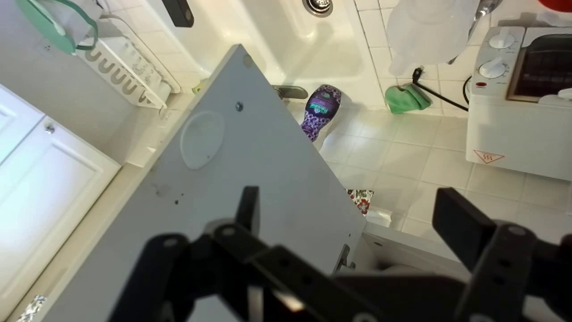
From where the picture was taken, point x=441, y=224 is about 153 millimetres away.
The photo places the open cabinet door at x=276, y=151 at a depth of 358 millimetres.
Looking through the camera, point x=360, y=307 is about 73 millimetres away.
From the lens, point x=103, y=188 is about 1503 millimetres away.
